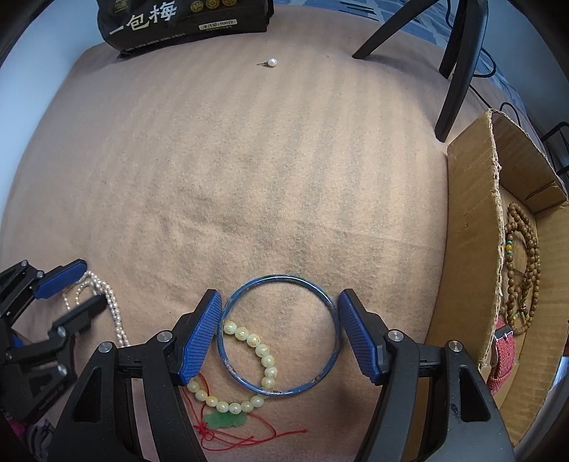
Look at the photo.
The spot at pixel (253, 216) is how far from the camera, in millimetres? 125 mm.
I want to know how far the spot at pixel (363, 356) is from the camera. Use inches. 2.8 in.
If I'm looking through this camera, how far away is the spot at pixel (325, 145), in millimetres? 133 mm.
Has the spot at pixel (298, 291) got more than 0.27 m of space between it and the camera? No.
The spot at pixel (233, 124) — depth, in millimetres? 139 mm.
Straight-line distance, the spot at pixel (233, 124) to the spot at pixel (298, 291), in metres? 0.120 m.
